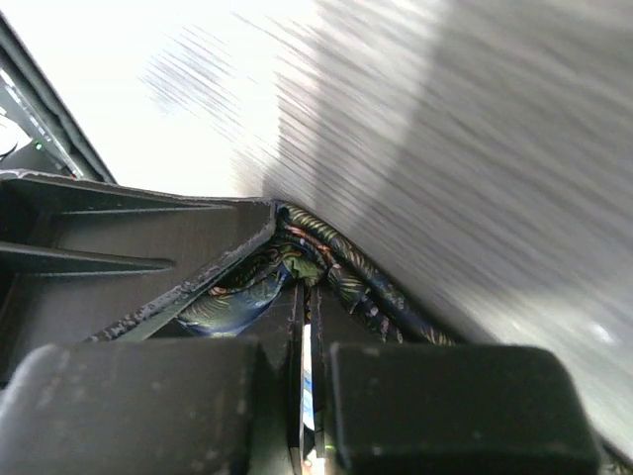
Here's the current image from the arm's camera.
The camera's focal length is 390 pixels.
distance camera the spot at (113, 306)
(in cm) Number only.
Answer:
11.0
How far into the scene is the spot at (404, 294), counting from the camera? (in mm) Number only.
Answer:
117
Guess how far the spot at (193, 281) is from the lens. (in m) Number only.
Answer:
0.112
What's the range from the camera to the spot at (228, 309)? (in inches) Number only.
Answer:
5.3
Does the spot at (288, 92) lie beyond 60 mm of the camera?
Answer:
Yes
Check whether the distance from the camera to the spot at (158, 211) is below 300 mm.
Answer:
Yes
